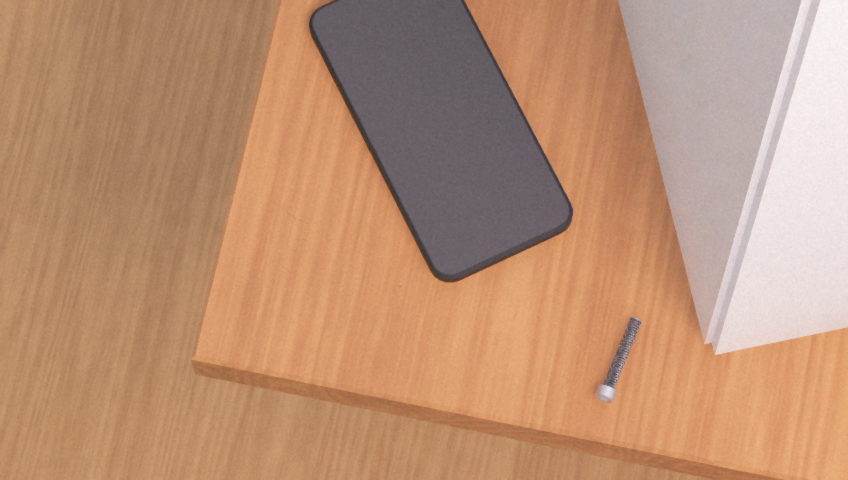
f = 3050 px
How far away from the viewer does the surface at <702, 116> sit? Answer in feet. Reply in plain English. The depth of the surface at <702, 116> is 4.2 ft.
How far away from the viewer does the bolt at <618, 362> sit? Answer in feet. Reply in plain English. The depth of the bolt at <618, 362> is 4.6 ft.
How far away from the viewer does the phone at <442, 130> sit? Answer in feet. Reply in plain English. The depth of the phone at <442, 130> is 4.7 ft.
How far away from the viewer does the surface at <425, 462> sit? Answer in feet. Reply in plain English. The depth of the surface at <425, 462> is 6.9 ft.
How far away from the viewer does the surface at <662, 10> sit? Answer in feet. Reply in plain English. The depth of the surface at <662, 10> is 4.4 ft.
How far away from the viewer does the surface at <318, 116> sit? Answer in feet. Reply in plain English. The depth of the surface at <318, 116> is 4.8 ft.
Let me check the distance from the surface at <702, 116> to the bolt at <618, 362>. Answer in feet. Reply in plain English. Measured point to point, the surface at <702, 116> and the bolt at <618, 362> are 0.5 ft apart.
